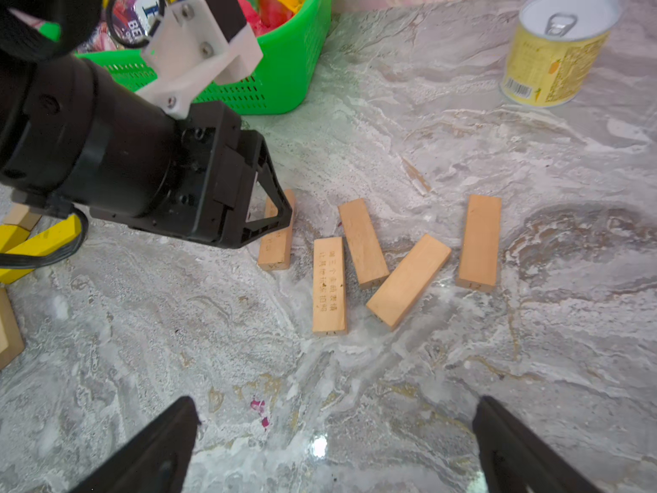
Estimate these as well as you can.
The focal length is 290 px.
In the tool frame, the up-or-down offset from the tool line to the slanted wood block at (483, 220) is 0.6 cm up.
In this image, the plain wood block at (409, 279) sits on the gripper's right.
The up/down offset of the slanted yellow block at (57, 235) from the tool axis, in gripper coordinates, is 3.7 cm down.
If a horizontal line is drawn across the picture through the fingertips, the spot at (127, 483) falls below it.
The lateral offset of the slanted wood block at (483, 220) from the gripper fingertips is 11.9 cm to the right.
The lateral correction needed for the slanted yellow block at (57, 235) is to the left.
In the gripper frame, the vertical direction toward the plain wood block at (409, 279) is down.
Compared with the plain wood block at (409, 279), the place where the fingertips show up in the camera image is lower.
